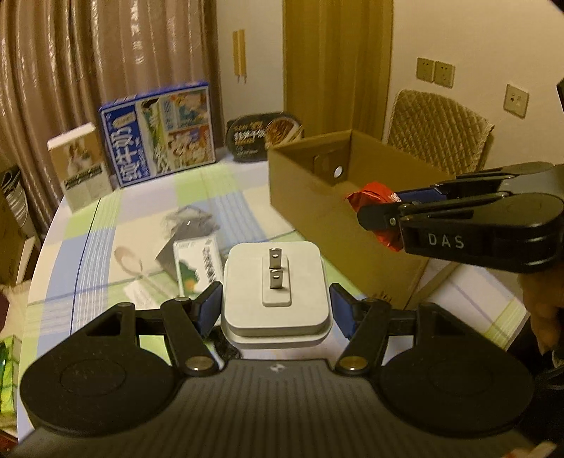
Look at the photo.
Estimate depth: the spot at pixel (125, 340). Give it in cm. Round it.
Roughly 6 centimeters.
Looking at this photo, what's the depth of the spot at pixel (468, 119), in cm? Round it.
About 63 centimeters.
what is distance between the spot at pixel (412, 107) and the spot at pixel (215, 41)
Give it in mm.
1120 millimeters
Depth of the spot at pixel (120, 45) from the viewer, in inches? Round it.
40 inches or so.
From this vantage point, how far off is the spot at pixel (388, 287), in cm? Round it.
It's 30 centimeters away.
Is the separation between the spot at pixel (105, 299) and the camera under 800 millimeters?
Yes
